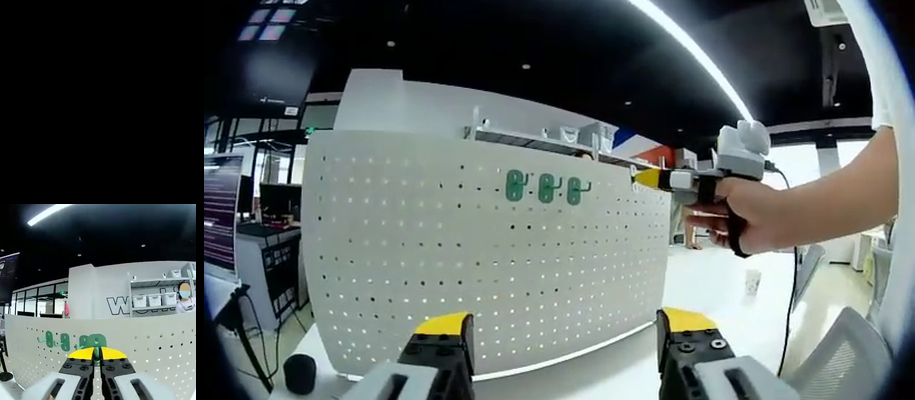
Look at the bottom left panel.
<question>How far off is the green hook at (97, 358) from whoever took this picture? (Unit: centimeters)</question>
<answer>10.5 cm</answer>
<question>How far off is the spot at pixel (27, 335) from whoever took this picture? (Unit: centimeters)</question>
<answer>27.0 cm</answer>
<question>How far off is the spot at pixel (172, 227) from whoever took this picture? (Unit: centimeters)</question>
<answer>136.0 cm</answer>
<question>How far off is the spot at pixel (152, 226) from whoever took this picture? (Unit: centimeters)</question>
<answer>149.9 cm</answer>
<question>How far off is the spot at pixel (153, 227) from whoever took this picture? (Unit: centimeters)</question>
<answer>153.1 cm</answer>
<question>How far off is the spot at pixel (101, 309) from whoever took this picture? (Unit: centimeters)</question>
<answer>274.2 cm</answer>
